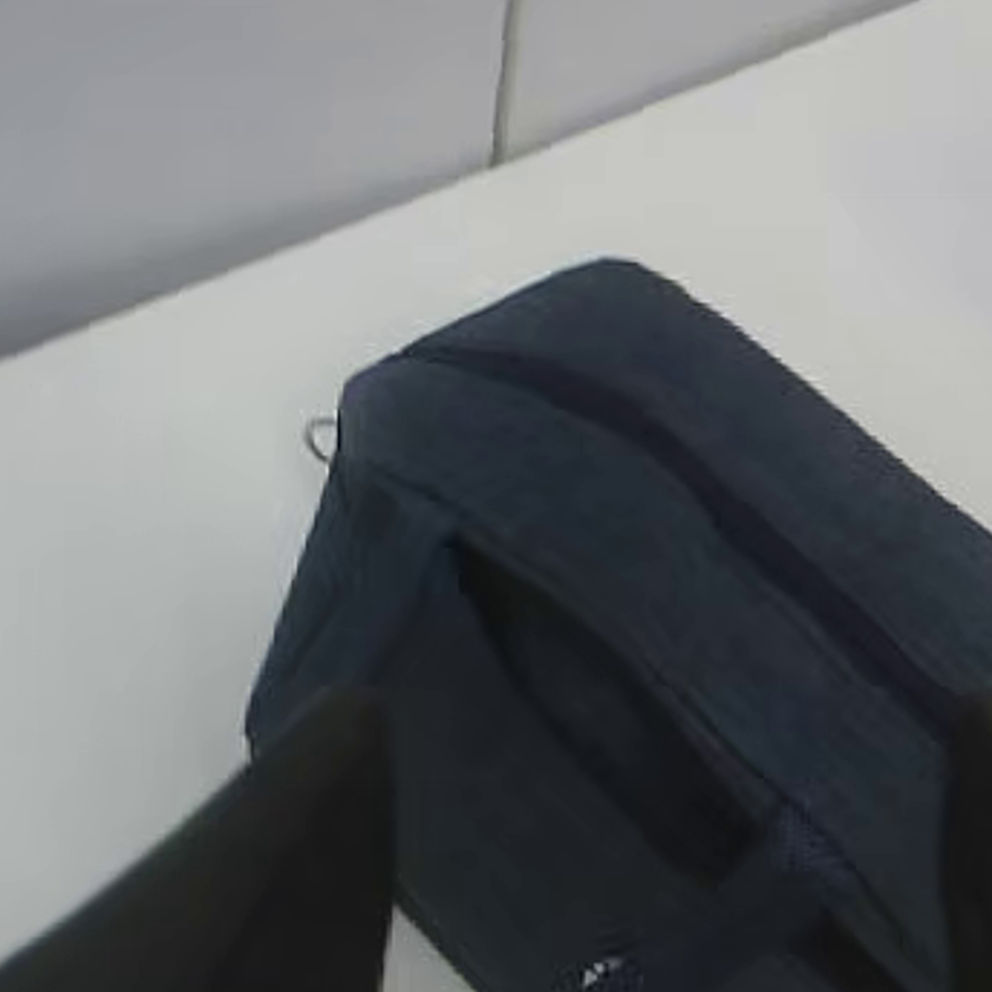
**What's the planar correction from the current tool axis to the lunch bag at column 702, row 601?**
right: 0.9 cm, down: 7.2 cm

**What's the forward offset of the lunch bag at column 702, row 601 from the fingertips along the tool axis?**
17.1 cm

